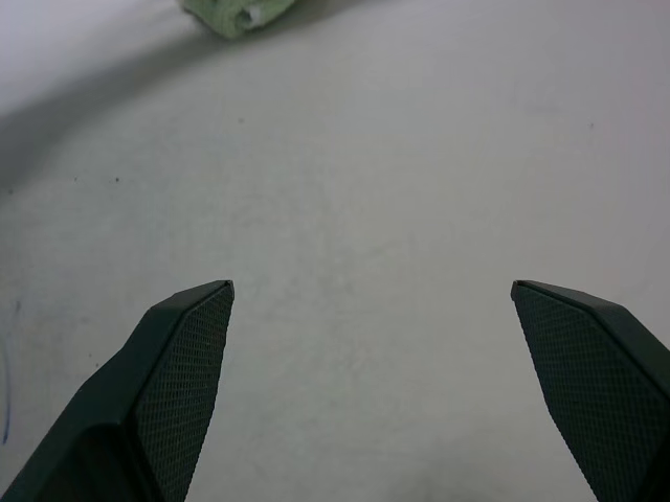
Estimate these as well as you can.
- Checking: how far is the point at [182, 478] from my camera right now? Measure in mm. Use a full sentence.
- The point at [182, 478] is at a depth of 69 millimeters.
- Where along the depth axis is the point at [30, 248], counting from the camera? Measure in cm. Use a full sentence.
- From where the picture was taken, the point at [30, 248] is about 22.5 centimeters away.
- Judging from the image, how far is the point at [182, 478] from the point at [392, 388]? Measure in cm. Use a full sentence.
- distance from the point at [182, 478] to the point at [392, 388] is roughly 9.9 centimeters
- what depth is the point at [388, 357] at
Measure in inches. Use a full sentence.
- Measured from the camera, the point at [388, 357] is 6.4 inches away.
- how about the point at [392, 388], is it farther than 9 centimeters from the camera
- yes
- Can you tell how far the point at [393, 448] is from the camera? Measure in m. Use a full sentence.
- From the lens, the point at [393, 448] is about 0.138 meters away.
